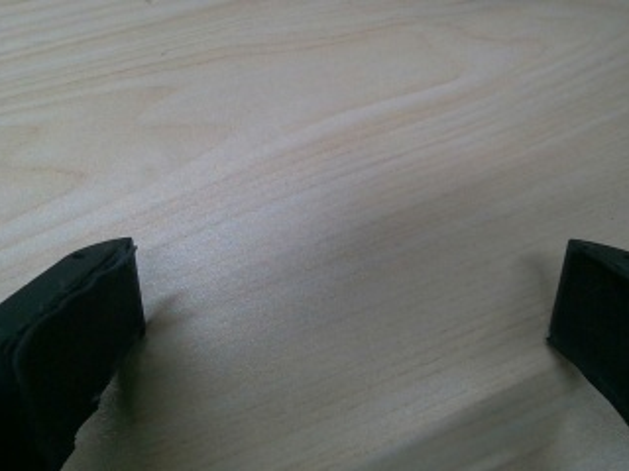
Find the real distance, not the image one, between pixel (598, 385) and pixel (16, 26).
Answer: 19.4 centimetres.
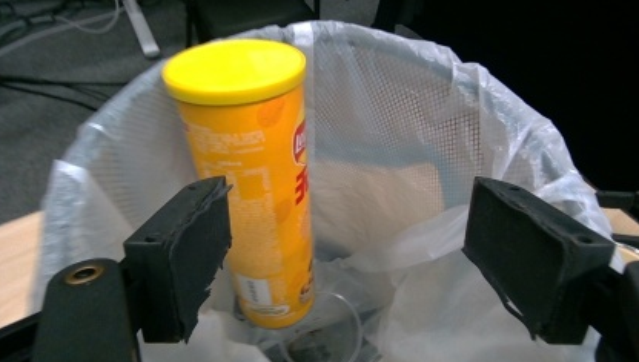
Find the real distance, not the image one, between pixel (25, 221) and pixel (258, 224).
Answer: 37.7 centimetres.
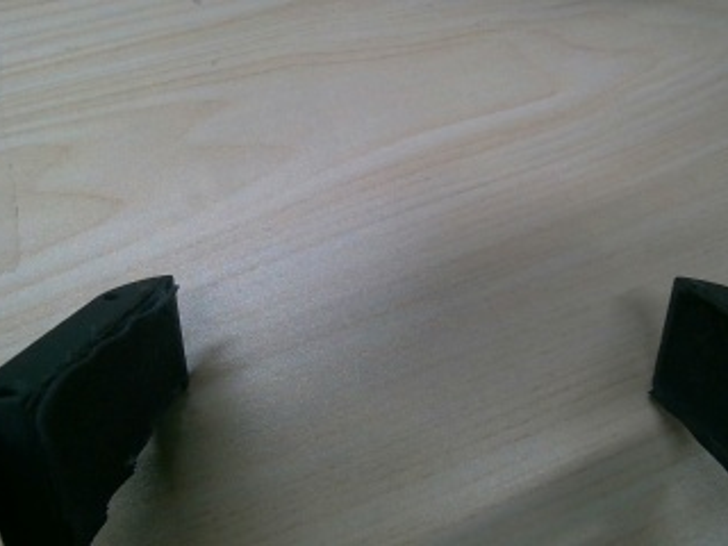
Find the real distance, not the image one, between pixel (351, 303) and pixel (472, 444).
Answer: 3.8 centimetres.
